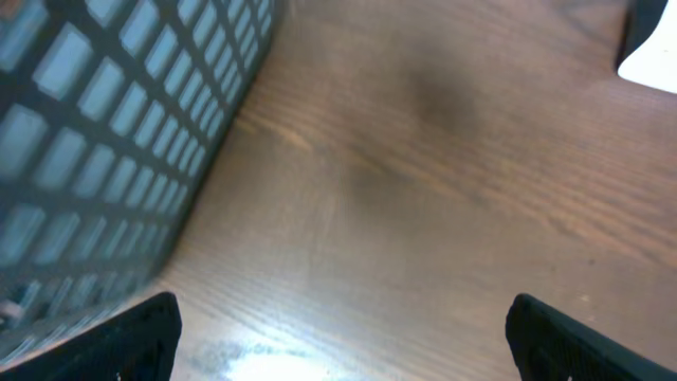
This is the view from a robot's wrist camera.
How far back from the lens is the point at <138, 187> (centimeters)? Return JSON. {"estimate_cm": 21.9}
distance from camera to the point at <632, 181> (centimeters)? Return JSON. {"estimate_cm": 34.1}
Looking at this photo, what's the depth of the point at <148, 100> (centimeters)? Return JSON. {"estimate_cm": 19.3}
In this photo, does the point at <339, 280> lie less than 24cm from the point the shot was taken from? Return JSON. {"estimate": false}
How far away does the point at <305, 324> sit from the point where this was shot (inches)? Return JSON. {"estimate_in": 12.5}
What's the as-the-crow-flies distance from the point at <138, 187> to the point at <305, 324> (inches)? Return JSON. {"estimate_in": 7.4}
